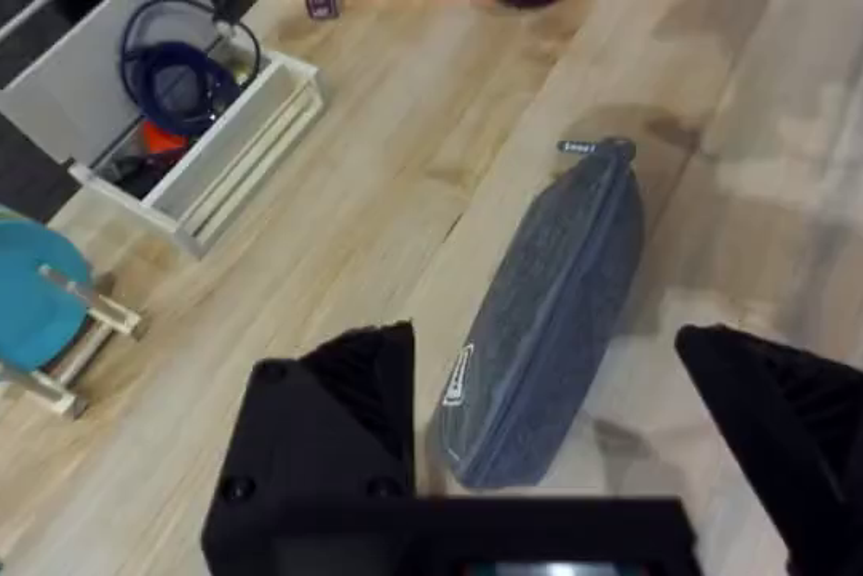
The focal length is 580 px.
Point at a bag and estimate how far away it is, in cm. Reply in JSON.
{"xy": [531, 357], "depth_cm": 29.8}
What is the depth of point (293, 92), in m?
0.501
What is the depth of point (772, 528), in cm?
33.2
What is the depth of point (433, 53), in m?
0.534
